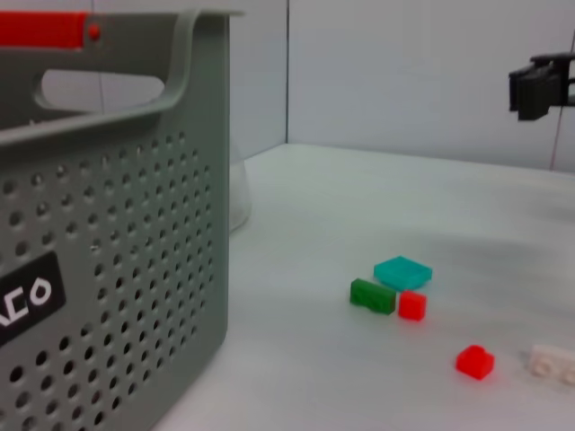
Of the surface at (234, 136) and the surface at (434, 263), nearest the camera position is the surface at (434, 263).
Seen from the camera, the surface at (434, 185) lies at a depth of 67.0 cm.
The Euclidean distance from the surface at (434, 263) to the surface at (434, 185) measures 23.4 cm.
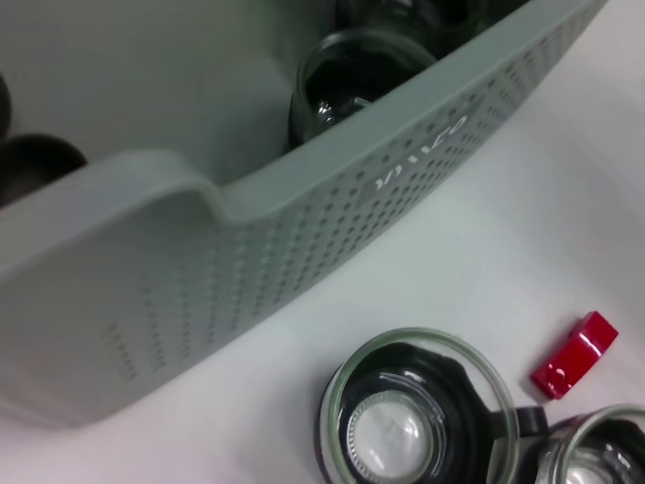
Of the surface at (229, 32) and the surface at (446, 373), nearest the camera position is the surface at (446, 373).
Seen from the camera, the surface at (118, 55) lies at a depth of 33.2 cm.
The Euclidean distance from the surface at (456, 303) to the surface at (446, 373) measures 5.0 cm.
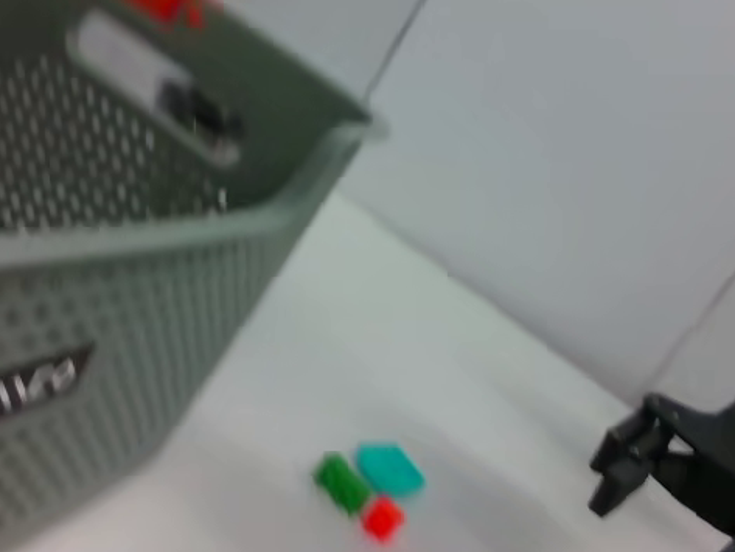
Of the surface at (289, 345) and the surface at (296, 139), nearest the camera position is the surface at (296, 139).
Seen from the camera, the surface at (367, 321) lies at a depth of 74.2 cm.
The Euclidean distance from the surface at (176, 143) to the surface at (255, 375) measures 17.3 cm.
